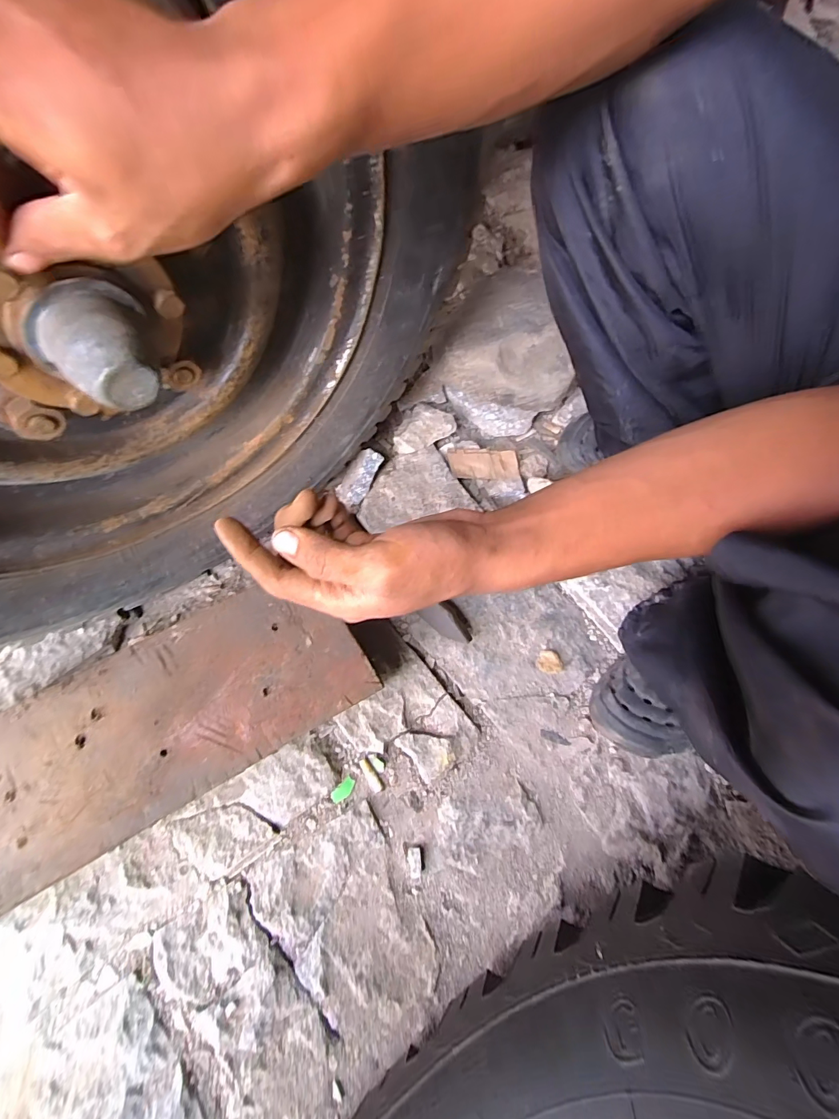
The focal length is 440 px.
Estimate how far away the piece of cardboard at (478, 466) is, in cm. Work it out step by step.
Opposite edges: (448, 464), (518, 465)
Actual size ≈ 10.2 cm
Apparent size = sqrt((518 - 448)^2 + (465 - 464)^2) = 70 px
Distance from the camera = focal length * actual size / apparent size = 440 * 10.2 / 70 = 64.1 cm
